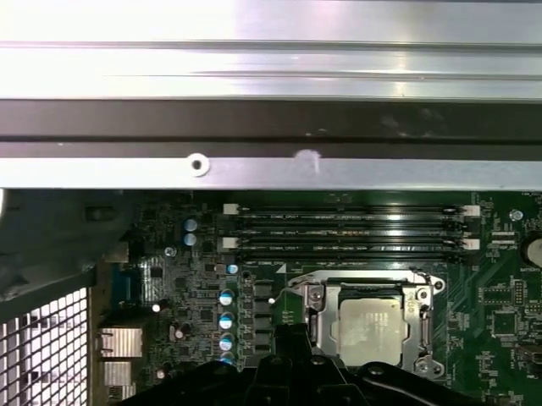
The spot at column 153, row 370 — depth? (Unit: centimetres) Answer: 22.0
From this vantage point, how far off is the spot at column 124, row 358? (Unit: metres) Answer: 0.195
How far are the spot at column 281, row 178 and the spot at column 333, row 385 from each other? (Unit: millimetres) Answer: 65
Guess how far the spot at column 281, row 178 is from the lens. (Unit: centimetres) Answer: 7.1
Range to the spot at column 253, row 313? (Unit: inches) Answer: 8.6
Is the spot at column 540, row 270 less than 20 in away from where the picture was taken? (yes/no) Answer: yes
